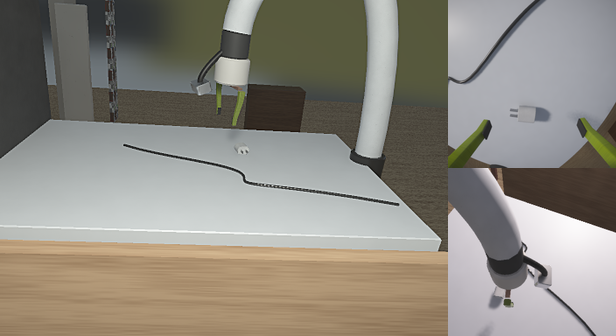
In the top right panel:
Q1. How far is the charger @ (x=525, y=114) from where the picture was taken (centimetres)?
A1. Approx. 16.6 cm.

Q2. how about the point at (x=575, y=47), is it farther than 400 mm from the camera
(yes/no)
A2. No.

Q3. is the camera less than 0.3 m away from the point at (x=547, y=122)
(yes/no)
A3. Yes.

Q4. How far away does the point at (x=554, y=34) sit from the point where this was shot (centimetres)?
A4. Approx. 14.2 cm.

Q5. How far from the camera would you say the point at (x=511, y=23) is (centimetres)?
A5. Approx. 13.7 cm.

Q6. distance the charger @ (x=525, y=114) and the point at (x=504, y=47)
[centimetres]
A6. Approx. 11.6 cm.

